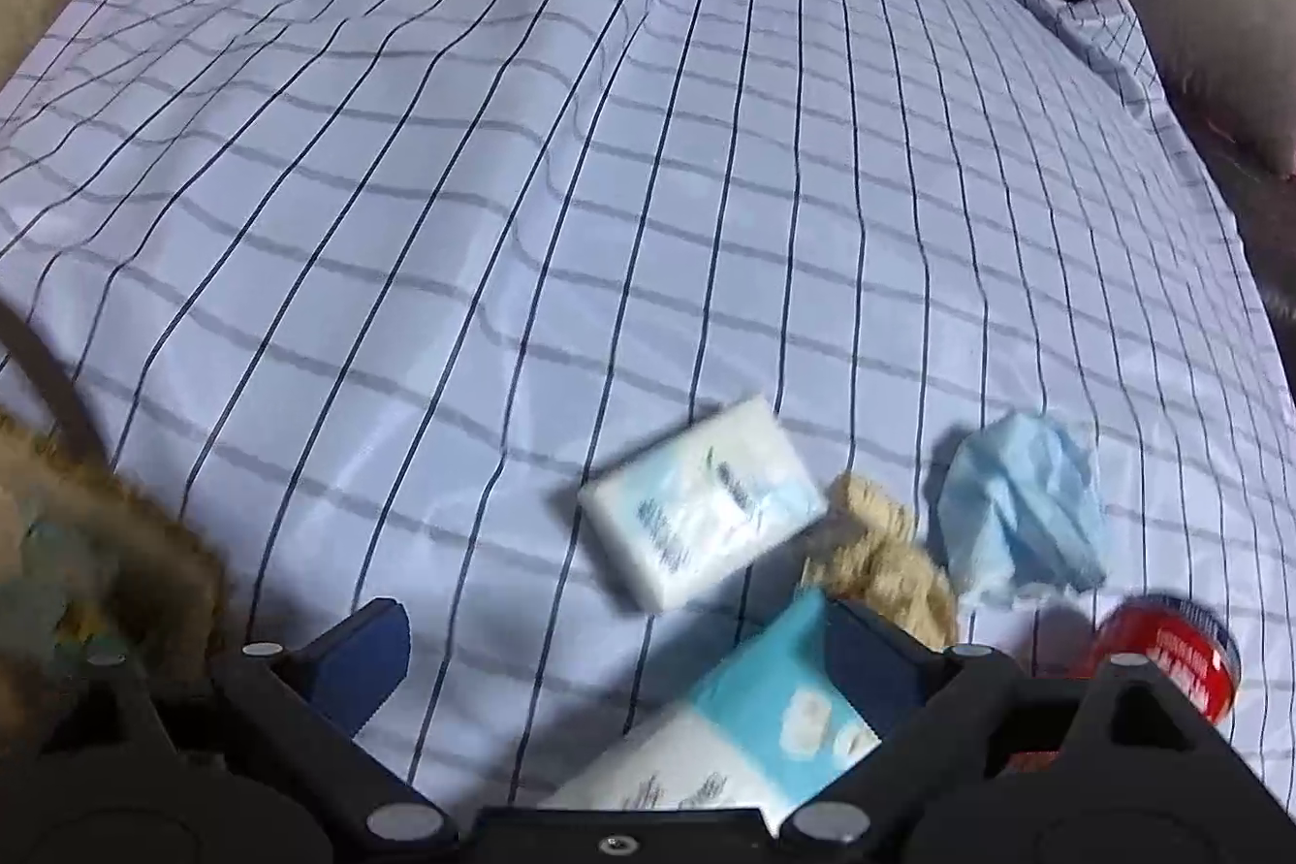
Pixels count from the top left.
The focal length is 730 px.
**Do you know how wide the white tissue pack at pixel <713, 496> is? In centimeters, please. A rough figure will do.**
5

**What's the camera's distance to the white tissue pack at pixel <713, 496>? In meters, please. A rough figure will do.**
0.24

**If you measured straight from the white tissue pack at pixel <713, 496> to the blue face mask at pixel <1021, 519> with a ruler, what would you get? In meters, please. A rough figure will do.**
0.13

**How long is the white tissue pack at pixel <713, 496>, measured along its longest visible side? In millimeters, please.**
75

